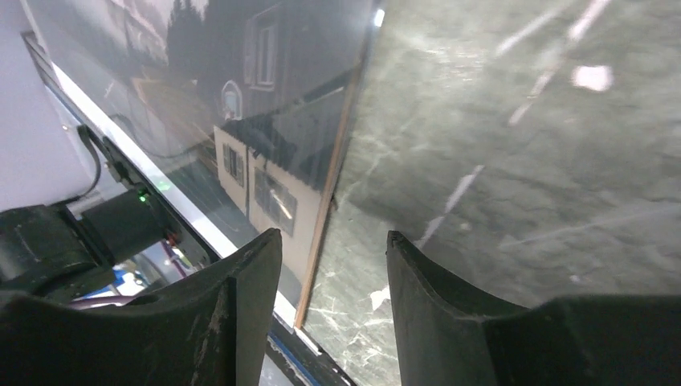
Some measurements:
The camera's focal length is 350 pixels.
[request] Give me the range from the camera to the surface at 86,281. Give it in cm.
[reply] 30.7
[request] Give me the range from the camera to the surface at 242,82. Give it in cm.
[reply] 16.8
[request] Give me the range from the camera to the surface at 612,225. Give it in cm.
[reply] 9.2
[request] Give me the range from the camera to the surface at 121,77. Give it in cm.
[reply] 27.5
[request] Give me the range from the camera to the surface at 437,49. Give it in cm.
[reply] 10.1
